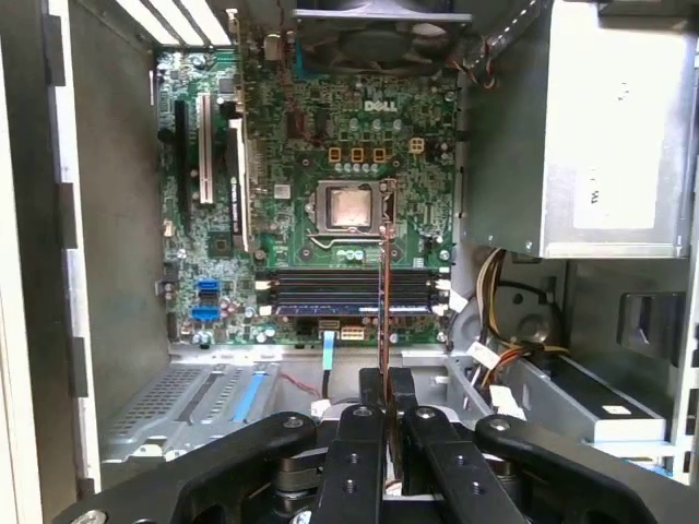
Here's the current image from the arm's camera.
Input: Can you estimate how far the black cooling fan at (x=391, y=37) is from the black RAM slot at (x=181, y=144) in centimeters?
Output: 19.3
